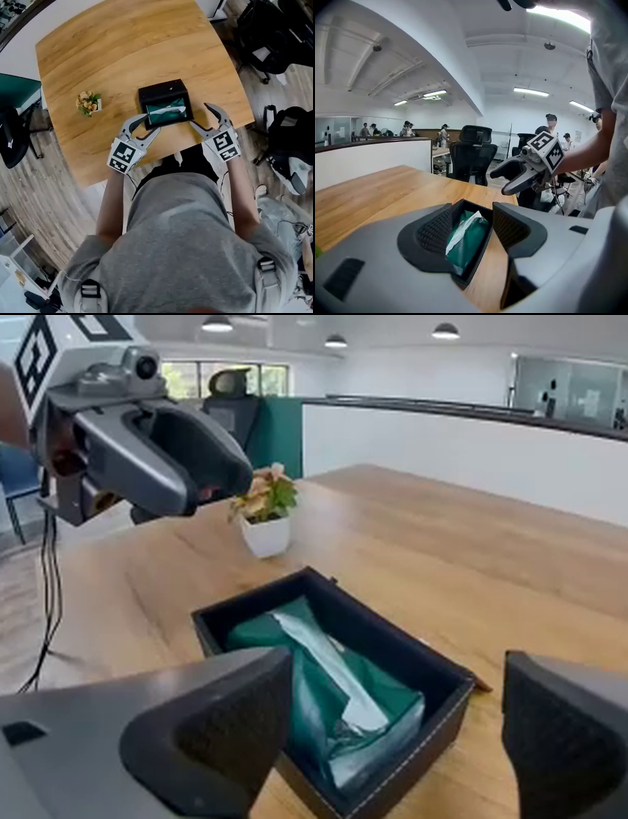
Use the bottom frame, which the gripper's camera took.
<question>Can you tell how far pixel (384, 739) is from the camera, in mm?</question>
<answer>about 199 millimeters</answer>
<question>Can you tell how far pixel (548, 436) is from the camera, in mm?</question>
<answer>about 647 millimeters</answer>
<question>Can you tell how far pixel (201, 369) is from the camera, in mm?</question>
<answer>about 5512 millimeters</answer>
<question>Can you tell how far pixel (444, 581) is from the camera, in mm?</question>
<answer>about 473 millimeters</answer>
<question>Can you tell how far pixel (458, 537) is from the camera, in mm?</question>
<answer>about 598 millimeters</answer>
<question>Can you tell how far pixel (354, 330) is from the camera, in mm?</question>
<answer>about 6101 millimeters</answer>
